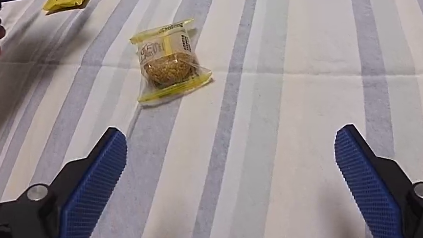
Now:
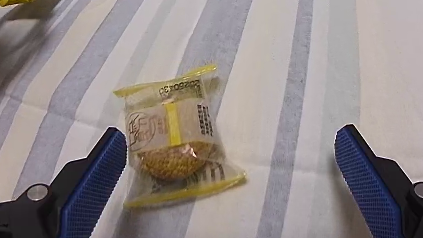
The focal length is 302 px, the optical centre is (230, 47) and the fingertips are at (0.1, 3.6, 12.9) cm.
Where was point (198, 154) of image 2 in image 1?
[183, 61]
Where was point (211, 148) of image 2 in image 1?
[190, 58]
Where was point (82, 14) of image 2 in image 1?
[100, 4]
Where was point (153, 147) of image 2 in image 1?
[155, 58]
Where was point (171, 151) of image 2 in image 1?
[166, 60]
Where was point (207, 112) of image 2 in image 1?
[187, 40]
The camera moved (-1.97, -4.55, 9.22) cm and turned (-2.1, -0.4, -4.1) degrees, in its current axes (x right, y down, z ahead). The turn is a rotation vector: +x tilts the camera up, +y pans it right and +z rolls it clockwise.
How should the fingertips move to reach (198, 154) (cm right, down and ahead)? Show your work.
Same point in image 1: (183, 61)
Lens distortion: small
Without the rotation = (183, 61) rotated by (2.1, 0.4, 4.1) degrees = (185, 47)
Disparity in y = 47 - 154 = -107 px
Pixels from centre = 47 - 47 = 0 px
Depth = (focal length * move down - pixels from centre * move ahead) / disparity = (302 * (-4.55) - 0 * 9.22) / (-107) = (-1374.1 - 0) / (-107) = -1374.1 / (-107) = 12.8 cm
Right of the camera: about -1.4 cm
Down from the camera: about 4.8 cm
From the fingertips = (right, down, depth) - fingertips = (-1.4, 4.8, 12.8) - (0.1, 3.6, 12.9) = (-1.5, 1.2, -0.1) cm
Is that point where the fingertips would close? maybe
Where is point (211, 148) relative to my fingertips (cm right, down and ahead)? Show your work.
Same point in image 1: (190, 58)
Lens distortion: small
Without the rotation = (190, 58) rotated by (2.1, 0.4, 4.1) degrees = (192, 44)
Disparity in y = 44 - 148 = -104 px
Pixels from centre = 44 - 47 = -3 px
Depth = (focal length * move down - pixels from centre * move ahead) / disparity = (302 * (-4.55) - (-3) * 9.22) / (-104) = (-1374.1 - (-27.66)) / (-104) = -1346.44 / (-104) = 12.9 cm
Right of the camera: about -0.9 cm
Down from the camera: about 4.5 cm
From the fingertips = (right, down, depth) - fingertips = (-0.9, 4.5, 12.9) - (0.1, 3.6, 12.9) = (-1.0, 0.9, 0.0) cm
Is that point where the fingertips would close? yes
